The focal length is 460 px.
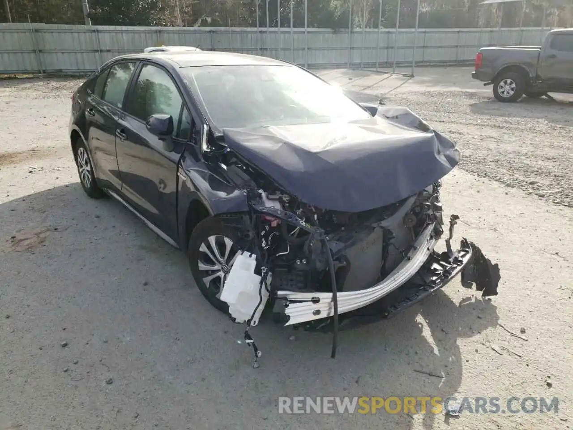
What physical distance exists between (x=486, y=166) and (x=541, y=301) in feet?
12.8

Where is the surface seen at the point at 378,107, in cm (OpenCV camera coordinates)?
(91, -106, 457)

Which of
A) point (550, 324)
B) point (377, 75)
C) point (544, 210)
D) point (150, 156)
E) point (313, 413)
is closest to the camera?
point (313, 413)

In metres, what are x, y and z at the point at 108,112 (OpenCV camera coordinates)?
(-1.86, -1.07, 4.84)

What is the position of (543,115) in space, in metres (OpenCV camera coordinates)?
(6.19, -2.39, 11.16)

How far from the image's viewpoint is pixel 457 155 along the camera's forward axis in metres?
3.55

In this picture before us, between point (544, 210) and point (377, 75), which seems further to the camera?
point (377, 75)

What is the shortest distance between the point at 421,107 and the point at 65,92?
39.1ft

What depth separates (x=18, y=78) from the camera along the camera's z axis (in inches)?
791

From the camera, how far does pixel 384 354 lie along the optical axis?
3.07 metres

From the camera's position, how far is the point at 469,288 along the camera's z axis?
3.63 m

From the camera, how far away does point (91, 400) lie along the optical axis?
8.82 feet

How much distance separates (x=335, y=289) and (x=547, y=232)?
3.20 m

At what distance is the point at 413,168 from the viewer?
314cm

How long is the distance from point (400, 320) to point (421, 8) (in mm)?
43291

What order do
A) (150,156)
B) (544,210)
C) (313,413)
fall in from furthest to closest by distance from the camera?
(544,210)
(150,156)
(313,413)

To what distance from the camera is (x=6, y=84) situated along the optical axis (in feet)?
59.4

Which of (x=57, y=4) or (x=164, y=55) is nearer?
(x=164, y=55)

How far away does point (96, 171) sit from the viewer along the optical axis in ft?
17.5

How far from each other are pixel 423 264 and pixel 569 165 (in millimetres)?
5019

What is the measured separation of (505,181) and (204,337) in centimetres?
497

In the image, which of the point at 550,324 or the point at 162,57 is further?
the point at 162,57

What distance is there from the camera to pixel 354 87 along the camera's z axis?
1752cm
